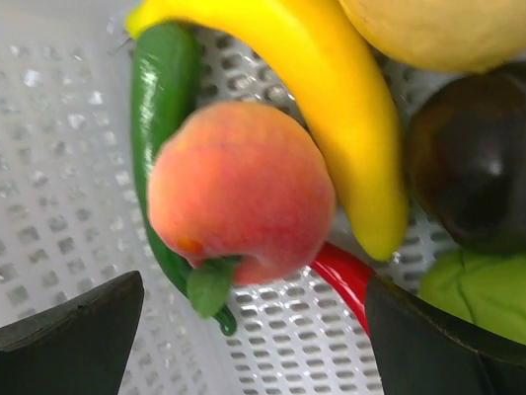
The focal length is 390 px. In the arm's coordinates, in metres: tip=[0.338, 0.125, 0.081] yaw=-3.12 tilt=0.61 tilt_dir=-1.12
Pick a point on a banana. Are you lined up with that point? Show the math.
Banana: pixel (306, 39)
Spot straight below the gripper: (254, 276)
Gap right in the picture ≈ 0.015 m
Gap up in the picture ≈ 0.087 m
Picture right, in the arm's axes = (cos(yaw), sin(yaw)) = (cos(-3.12), sin(-3.12)) = (-1.000, -0.022)
Picture up, in the arm's axes = (-sin(yaw), cos(yaw)) = (0.022, -1.000)
Move = gap right × picture right + gap up × picture up = 0.015 × (-1.000, -0.022) + 0.087 × (0.022, -1.000) = (-0.013, -0.087) m
Goal = tip + move = (0.338, 0.125) + (-0.013, -0.087) = (0.325, 0.038) m
Distance to move = √((-0.013)² + (-0.087)²) = 0.088 m
Lined up (within 0.02 m)? 0.088 ≥ 0.02, so no
